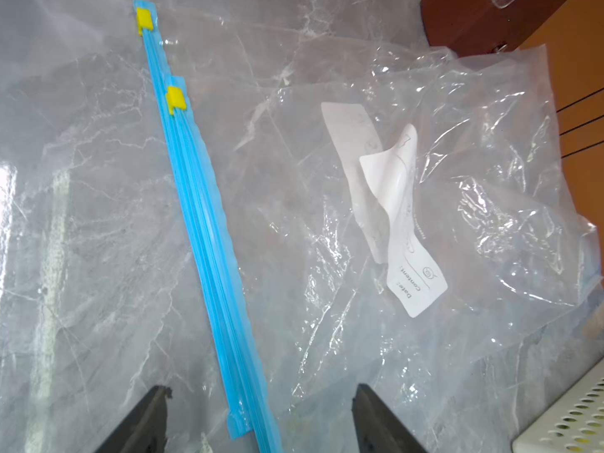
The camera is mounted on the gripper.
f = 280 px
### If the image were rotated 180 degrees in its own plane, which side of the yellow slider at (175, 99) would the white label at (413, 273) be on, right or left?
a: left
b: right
a

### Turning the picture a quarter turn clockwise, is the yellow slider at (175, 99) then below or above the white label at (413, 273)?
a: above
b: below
a

